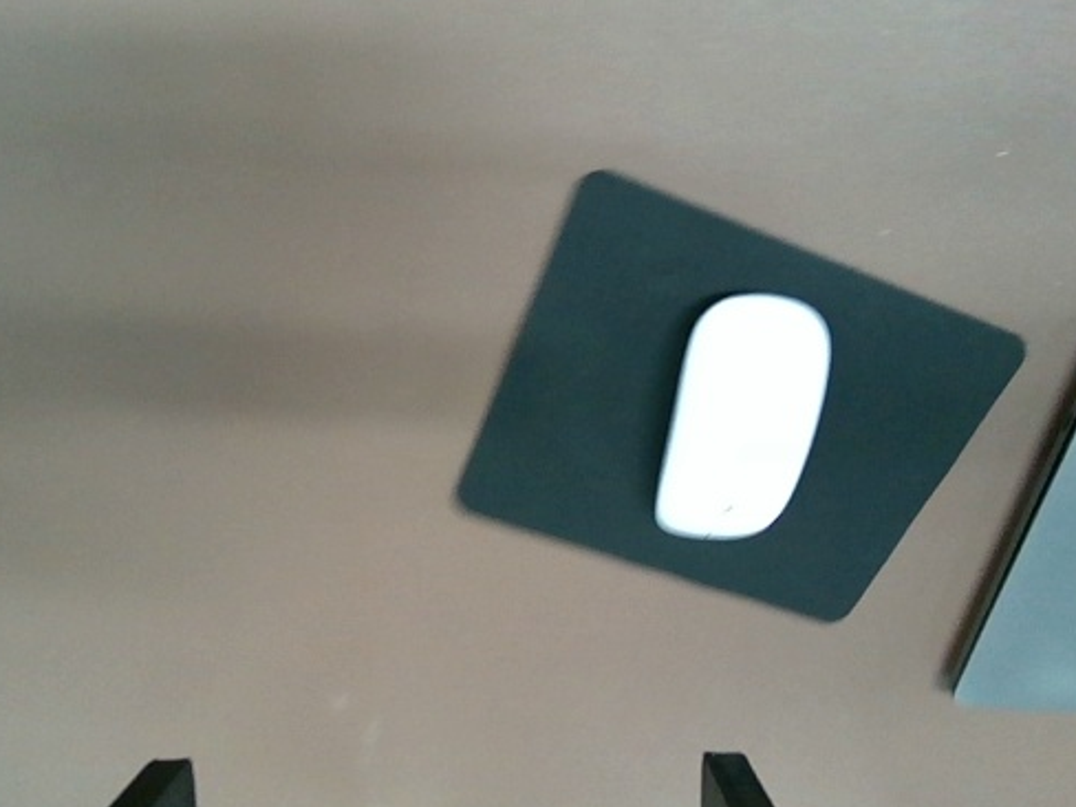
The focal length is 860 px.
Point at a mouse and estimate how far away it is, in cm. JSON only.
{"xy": [752, 382], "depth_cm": 34.0}
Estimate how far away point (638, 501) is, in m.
0.389
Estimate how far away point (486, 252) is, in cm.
33.6
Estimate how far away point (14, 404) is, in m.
0.361
